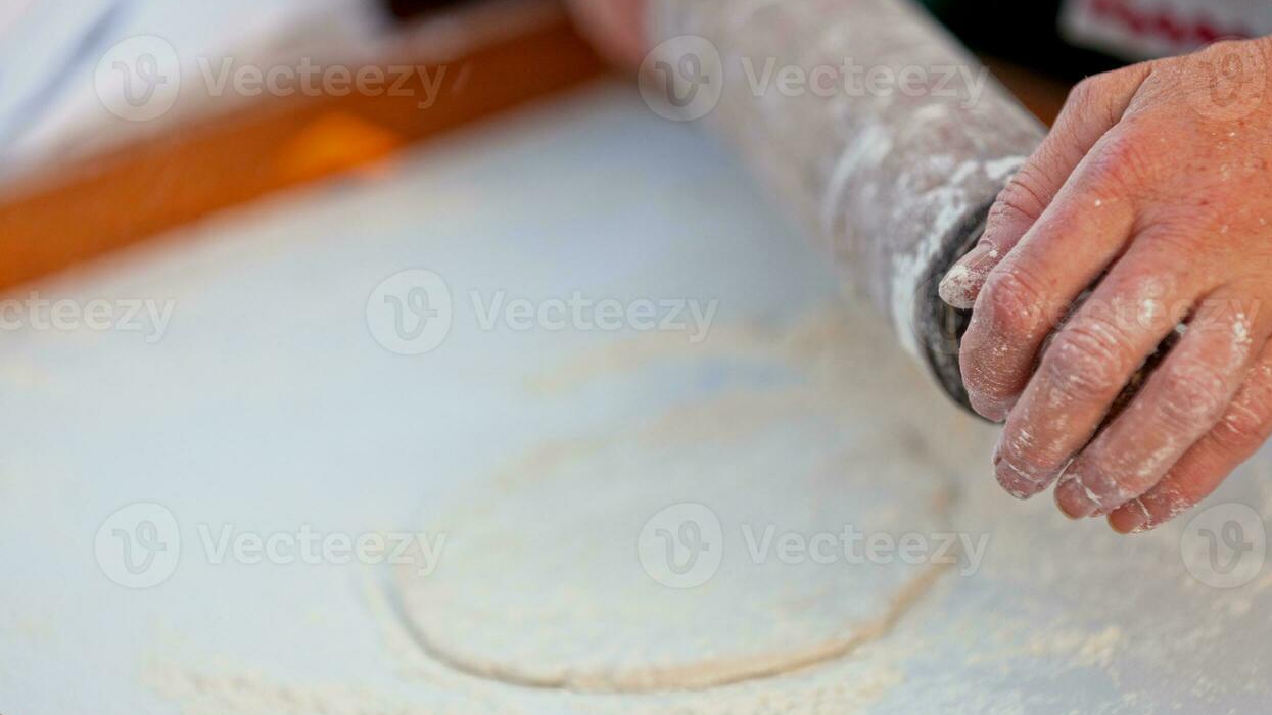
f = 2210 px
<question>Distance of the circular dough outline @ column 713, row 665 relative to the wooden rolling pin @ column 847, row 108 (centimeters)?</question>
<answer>22.5 cm.</answer>
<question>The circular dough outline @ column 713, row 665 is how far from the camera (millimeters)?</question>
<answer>761 mm.</answer>
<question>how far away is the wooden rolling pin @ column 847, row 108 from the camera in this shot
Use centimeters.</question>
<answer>84.8 cm.</answer>
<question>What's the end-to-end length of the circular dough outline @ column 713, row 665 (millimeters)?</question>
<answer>183 mm.</answer>
